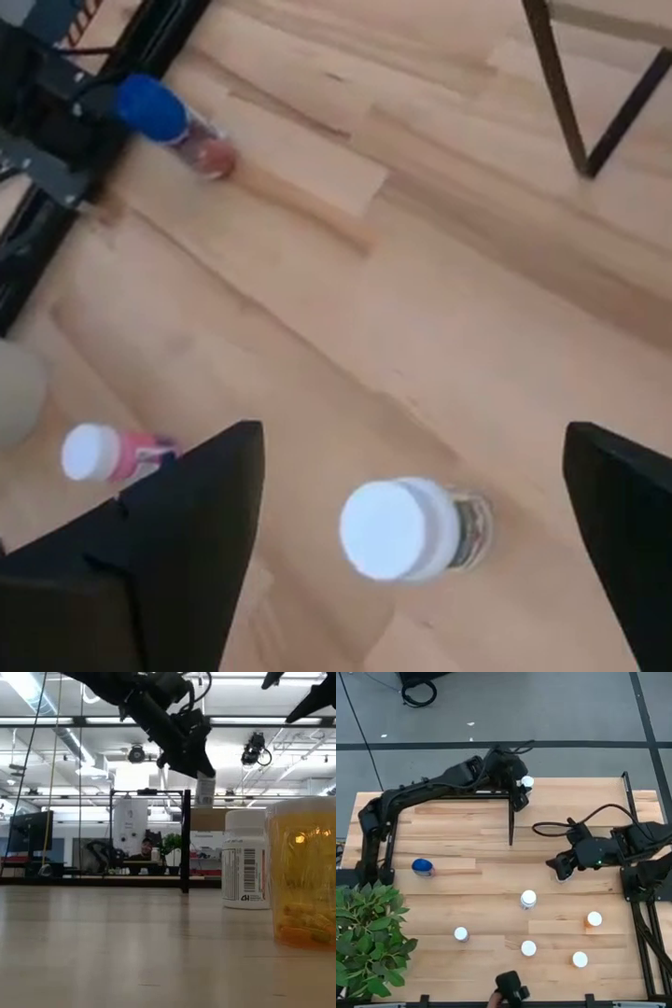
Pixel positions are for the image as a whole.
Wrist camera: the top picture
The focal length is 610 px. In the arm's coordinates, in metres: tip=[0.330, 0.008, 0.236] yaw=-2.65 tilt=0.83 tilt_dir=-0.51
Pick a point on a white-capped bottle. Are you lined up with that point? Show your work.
White-capped bottle: at (404, 529)
Going straight down, the gripper lands at: (627, 503)
Gap right in the picture ≈ -0.080 m
Gap up in the picture ≈ -0.013 m
Picture right, in the arm's axes = (cos(yaw), sin(yaw)) = (cos(-2.65), sin(-2.65)) = (-0.882, -0.472)
Picture up, in the arm's axes = (-sin(yaw), cos(yaw)) = (0.472, -0.882)
Move = gap right × picture right + gap up × picture up = -0.080 × (-0.882, -0.472) + (-0.013) × (0.472, -0.882) = (0.064, 0.049) m
Goal = tip + move = (0.330, 0.008) + (0.064, 0.049) = (0.394, 0.057) m
Length of the move = √(0.064² + 0.049²) = 0.081 m
Lined up (within 0.02 m)? 0.081 ≥ 0.02, so no
